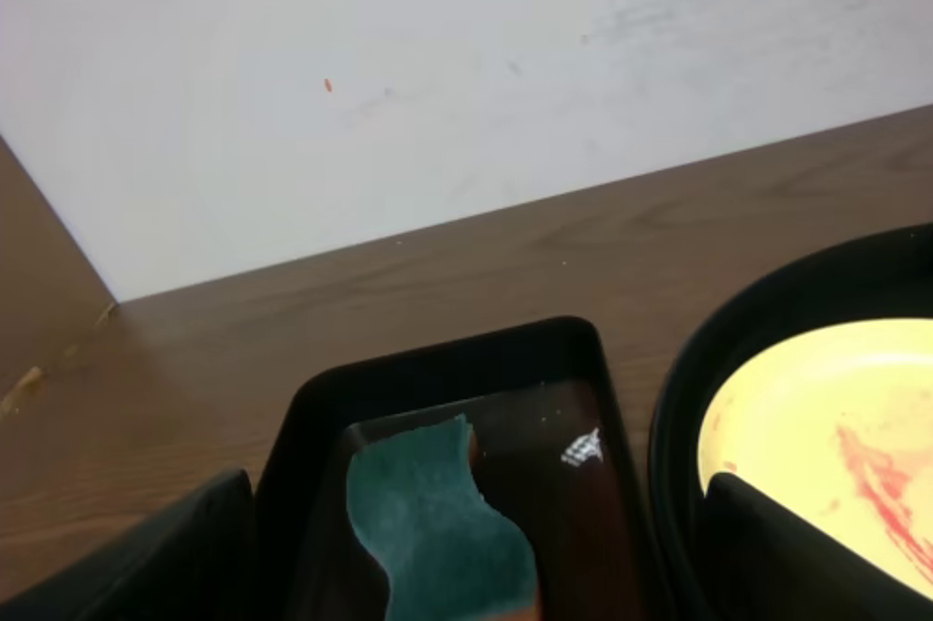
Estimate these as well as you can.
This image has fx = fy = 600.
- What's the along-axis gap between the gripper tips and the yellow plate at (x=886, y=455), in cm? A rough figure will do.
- 13 centimeters
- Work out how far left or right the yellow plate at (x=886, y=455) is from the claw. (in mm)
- 181 millimeters right
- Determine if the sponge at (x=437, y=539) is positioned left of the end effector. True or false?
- true
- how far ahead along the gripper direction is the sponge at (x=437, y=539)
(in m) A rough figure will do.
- 0.12 meters
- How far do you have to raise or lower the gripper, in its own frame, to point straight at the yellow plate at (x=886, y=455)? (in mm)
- 107 millimeters down
